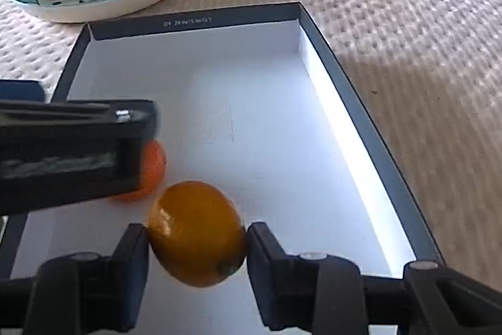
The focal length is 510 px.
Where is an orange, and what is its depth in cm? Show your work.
Position in the image: (195, 229)
Edge pixels: (165, 191), (228, 276)
Apparent size = sqrt((228 - 165)**2 + (276 - 191)**2) = 106 px
Actual size ~ 3.0 cm
Distance from the camera = focal length * actual size / apparent size = 510 * 3.0 / 106 = 14.4 cm
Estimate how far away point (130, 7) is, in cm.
49.0
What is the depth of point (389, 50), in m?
0.406
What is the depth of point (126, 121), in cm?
12.9
